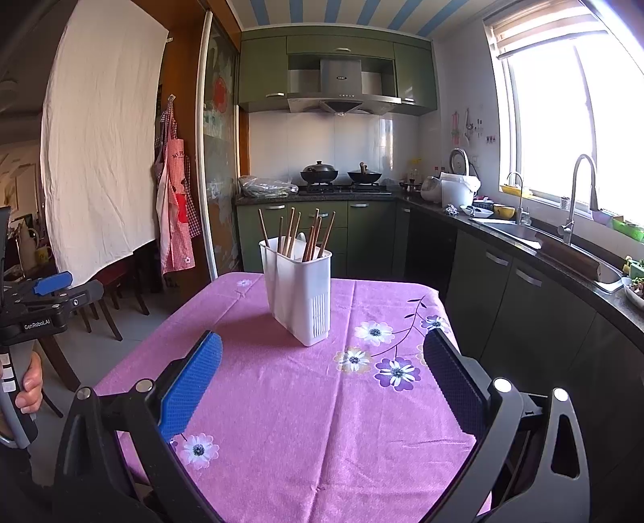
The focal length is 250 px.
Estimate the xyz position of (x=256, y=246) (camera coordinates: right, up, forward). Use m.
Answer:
(-0.523, 0.160, 1.994)

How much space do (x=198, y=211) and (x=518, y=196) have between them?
1.94 metres

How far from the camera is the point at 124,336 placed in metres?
1.40

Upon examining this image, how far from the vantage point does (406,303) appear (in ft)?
1.74

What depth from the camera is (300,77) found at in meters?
1.91

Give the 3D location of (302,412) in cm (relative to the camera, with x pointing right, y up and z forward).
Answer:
(-2.3, -19.3, 28.4)

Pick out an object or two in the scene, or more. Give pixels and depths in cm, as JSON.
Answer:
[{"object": "pink floral cloth", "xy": [282, 402], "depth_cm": 30.0}, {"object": "white slotted plastic utensil holder", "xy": [300, 288], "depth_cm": 36.6}]

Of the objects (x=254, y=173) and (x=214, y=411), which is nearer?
(x=214, y=411)

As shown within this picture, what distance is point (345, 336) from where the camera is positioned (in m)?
0.44

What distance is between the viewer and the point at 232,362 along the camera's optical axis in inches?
14.65

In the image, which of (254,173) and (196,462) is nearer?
(196,462)

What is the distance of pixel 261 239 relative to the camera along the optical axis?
1.97m

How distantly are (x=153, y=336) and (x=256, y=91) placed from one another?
202.4cm

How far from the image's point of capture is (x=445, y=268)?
1212 mm

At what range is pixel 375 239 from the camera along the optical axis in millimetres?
2005

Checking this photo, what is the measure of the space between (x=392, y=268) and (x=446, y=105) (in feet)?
5.25

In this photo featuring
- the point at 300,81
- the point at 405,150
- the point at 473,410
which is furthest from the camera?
the point at 405,150

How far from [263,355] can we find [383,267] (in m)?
1.84
